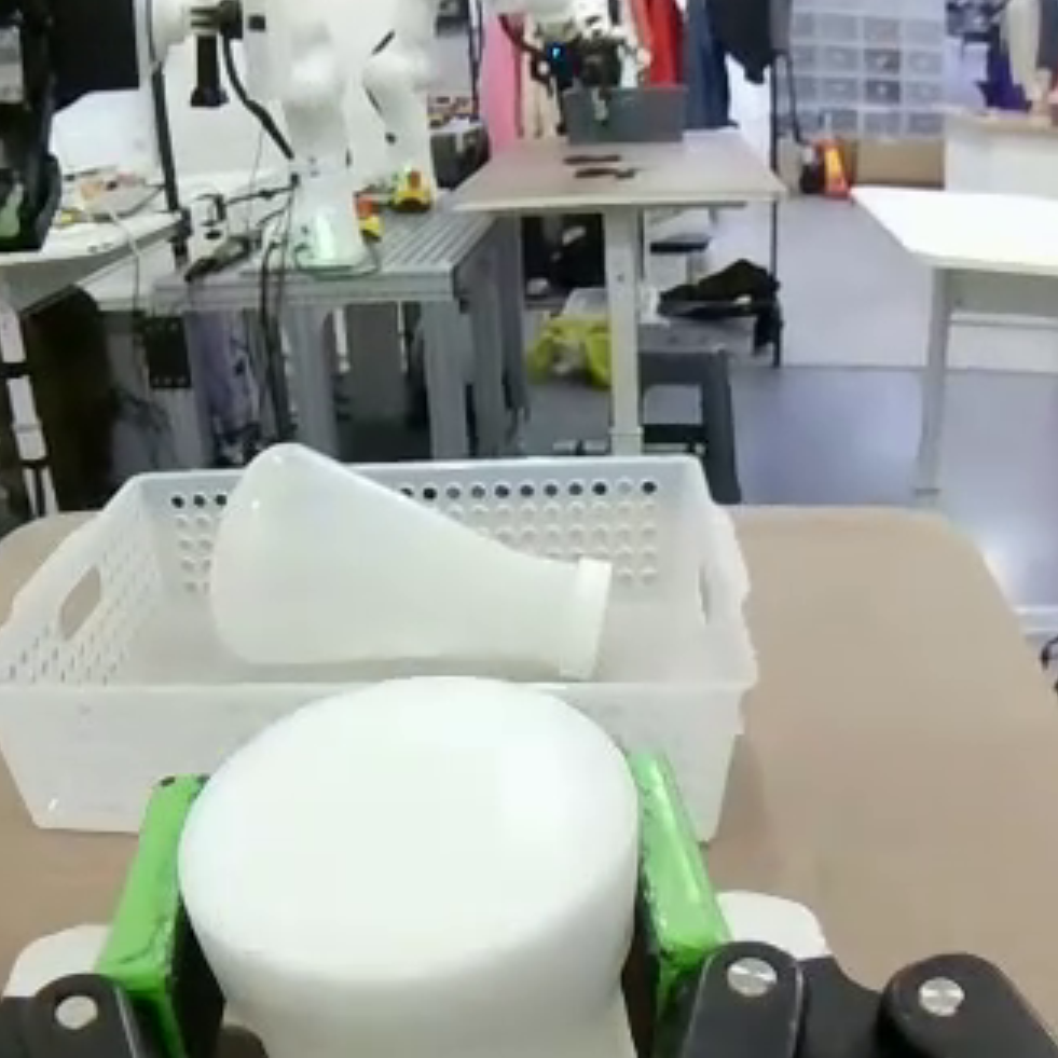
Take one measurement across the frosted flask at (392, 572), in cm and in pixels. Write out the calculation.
True size ≈ 16.7 cm
Opposite edges: (214, 545), (604, 605)
Apparent size = √((604 - 214)² + (605 - 545)²) = 395 px
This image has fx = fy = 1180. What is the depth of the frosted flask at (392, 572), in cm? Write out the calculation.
Distance = focal length × true size / apparent size = 1180 × 16.7 / 395 = 49.9 cm
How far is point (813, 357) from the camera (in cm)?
371.6
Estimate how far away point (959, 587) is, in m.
0.558
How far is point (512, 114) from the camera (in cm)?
375.4
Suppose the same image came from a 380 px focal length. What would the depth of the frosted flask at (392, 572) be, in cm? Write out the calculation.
Distance = focal length × true size / apparent size = 380 × 16.7 / 395 = 16.1 cm
